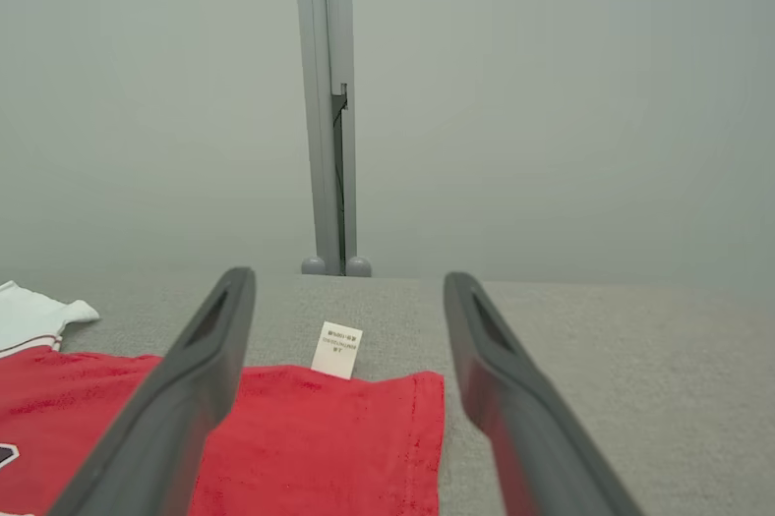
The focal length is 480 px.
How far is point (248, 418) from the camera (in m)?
0.270
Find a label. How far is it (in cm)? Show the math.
Pixel: (341, 338)
Opposite edges: (330, 375), (343, 326)
Apparent span = √((343 − 330)² + (375 − 326)²) = 51 px
Actual span ≈ 3.1 cm
Depth = focal length × actual span / apparent span = 480 × 3.1 / 51 = 29.2 cm
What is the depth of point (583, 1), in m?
0.571
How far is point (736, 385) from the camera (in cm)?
30.4
